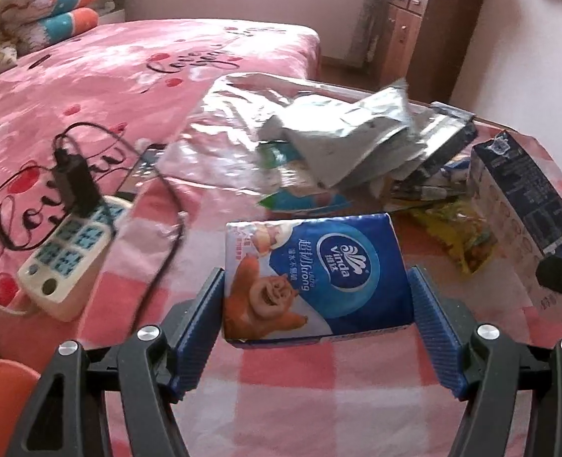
### I'm trying to figure out if the spot at pixel (x=353, y=378) or the spot at pixel (x=187, y=365) is closer to the camera. Which?
The spot at pixel (x=187, y=365) is closer.

### Quick check: how far is the spot at pixel (x=295, y=184) from the spot at pixel (x=353, y=378)?
About 14.8cm.

### I'm trying to tell which is farther from the camera, the spot at pixel (x=72, y=240) or the spot at pixel (x=295, y=184).
The farther one is the spot at pixel (x=72, y=240).

